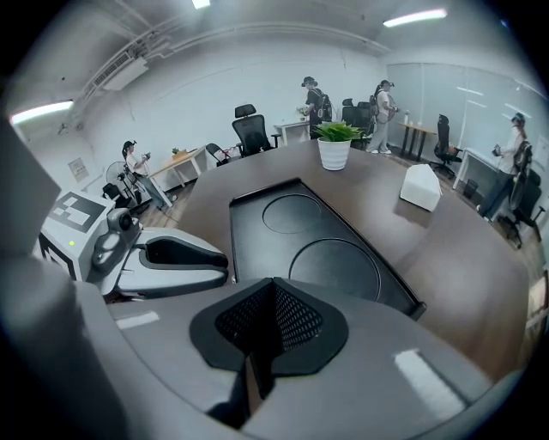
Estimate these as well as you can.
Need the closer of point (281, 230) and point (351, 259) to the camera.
point (351, 259)
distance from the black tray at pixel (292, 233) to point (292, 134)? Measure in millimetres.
about 3023 mm
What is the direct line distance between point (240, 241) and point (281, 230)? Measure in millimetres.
about 52 mm
